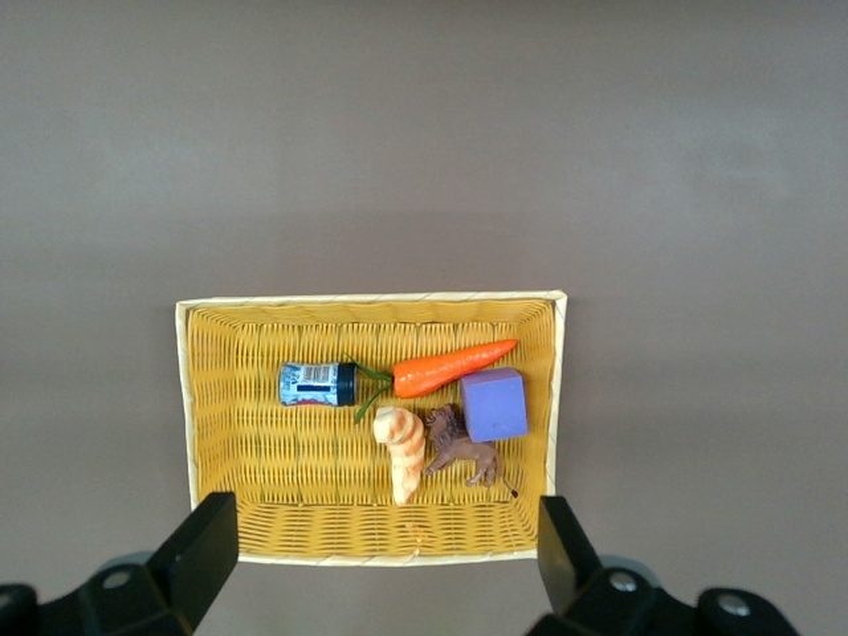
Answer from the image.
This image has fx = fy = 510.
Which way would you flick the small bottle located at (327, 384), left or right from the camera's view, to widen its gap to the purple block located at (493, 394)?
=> left
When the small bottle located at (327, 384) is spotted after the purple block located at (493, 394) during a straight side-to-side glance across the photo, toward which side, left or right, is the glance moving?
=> left
